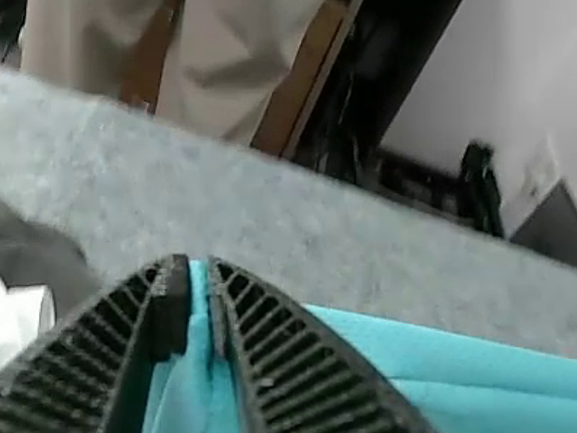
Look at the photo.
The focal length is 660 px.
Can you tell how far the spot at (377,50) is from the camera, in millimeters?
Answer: Roughly 1512 millimeters
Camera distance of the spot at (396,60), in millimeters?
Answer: Roughly 1512 millimeters
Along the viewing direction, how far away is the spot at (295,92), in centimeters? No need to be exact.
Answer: Roughly 116 centimeters
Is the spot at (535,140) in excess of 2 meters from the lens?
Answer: No
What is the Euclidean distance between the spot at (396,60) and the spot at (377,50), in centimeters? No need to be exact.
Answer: Roughly 5 centimeters
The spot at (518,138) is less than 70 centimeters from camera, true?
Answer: No
